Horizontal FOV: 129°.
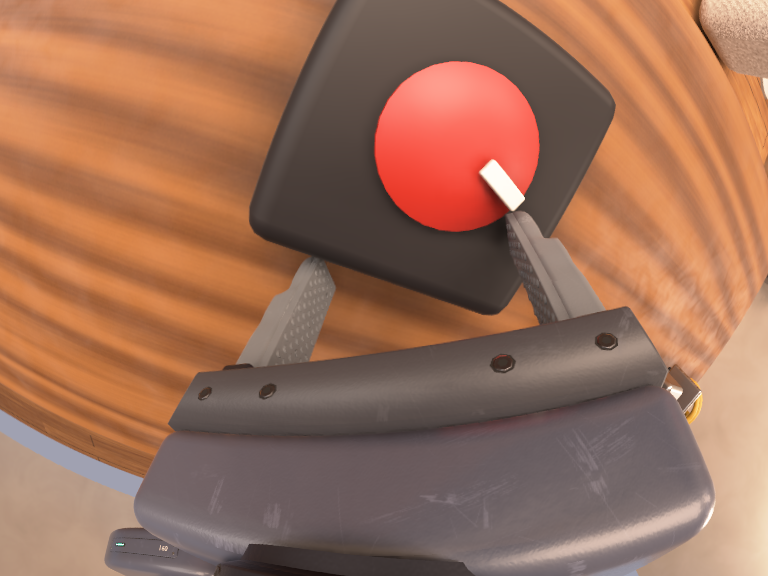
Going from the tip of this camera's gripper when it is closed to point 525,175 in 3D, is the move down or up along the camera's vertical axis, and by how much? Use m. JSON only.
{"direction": "up", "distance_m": 0.031}

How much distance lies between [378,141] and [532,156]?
6.4cm

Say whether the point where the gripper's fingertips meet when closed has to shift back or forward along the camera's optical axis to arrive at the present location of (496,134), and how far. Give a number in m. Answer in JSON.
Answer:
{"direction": "back", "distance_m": 0.041}

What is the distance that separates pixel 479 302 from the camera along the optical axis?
0.17 m

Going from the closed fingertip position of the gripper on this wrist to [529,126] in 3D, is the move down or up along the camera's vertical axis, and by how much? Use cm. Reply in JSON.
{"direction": "up", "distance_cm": 4.9}

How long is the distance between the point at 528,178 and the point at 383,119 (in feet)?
0.21

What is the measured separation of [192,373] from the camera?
0.22 metres

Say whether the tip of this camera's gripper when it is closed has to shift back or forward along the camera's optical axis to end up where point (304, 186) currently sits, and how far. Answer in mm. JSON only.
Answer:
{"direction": "back", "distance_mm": 30}

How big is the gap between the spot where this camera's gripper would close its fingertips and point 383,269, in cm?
1.7

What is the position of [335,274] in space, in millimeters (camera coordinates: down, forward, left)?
(-8, 201, 29)

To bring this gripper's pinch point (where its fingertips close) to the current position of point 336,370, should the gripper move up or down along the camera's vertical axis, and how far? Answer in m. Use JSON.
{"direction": "down", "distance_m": 0.034}

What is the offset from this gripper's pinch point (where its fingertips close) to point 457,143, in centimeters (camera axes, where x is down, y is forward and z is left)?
(-3.6, -4.1, -1.2)

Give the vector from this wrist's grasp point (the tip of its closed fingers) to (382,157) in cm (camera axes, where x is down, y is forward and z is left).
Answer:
(-3.2, -3.5, 1.5)

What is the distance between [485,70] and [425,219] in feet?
0.21

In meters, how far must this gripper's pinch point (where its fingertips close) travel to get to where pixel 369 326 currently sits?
0.08

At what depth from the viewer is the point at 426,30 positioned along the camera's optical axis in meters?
0.10

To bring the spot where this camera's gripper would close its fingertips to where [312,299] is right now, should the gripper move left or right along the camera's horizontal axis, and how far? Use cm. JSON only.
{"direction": "left", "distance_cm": 4.4}

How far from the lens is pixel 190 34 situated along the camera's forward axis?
120mm

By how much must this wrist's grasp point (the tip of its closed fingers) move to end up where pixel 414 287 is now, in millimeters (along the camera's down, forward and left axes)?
(16, 3, 0)

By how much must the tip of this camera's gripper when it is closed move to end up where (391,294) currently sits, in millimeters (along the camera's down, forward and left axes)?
(20, 59, 9)
